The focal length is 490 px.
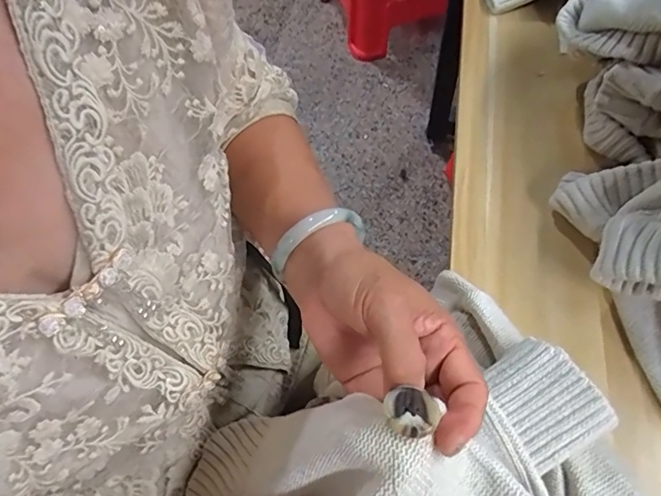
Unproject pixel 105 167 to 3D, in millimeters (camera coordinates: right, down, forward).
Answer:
(-109, -39, 235)

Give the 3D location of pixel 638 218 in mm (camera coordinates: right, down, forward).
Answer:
(210, -20, 331)

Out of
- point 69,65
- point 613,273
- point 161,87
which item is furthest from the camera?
point 613,273

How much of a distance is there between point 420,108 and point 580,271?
3.609 ft

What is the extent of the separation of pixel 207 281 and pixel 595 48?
1.128 ft

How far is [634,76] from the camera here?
0.35 meters

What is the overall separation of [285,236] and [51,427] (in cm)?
16.6

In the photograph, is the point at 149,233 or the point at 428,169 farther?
the point at 428,169

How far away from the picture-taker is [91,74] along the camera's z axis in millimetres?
222

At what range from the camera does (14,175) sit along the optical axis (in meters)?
0.21

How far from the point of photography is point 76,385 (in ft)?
0.83

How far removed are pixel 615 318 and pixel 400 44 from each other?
1.34 metres

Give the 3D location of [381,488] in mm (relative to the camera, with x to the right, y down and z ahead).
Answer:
(23, 108, 218)

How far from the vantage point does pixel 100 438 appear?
0.910 ft

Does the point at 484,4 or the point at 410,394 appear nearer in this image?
the point at 410,394

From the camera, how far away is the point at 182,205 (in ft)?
0.94

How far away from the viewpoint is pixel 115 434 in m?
0.28

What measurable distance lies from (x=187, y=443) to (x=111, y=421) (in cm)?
9.5

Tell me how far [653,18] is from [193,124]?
322mm

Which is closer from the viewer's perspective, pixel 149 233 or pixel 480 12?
pixel 149 233

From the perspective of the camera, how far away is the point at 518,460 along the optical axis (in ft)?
0.85

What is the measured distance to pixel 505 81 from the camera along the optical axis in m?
0.47

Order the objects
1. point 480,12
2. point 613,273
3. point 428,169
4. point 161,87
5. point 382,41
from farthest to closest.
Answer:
point 382,41 → point 428,169 → point 480,12 → point 613,273 → point 161,87
